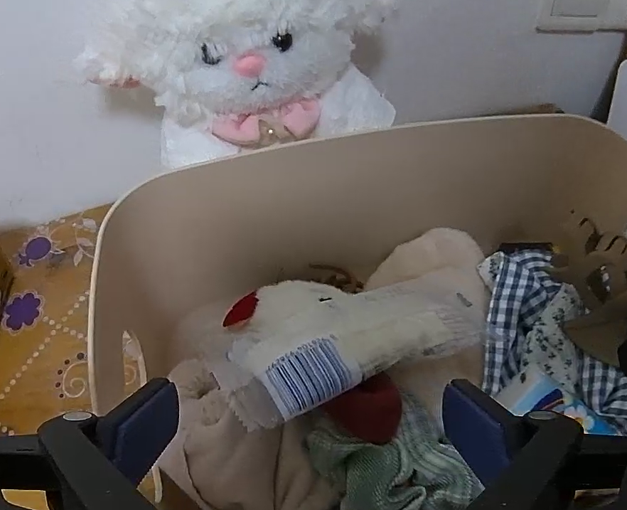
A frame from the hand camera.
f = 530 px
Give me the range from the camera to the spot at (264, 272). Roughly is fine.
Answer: Looking through the camera, the spot at (264, 272) is about 31 cm away.
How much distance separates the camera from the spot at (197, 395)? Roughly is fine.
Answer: The spot at (197, 395) has a depth from the camera of 21 cm.
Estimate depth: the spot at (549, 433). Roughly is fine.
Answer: From the lens, the spot at (549, 433) is about 9 cm away.
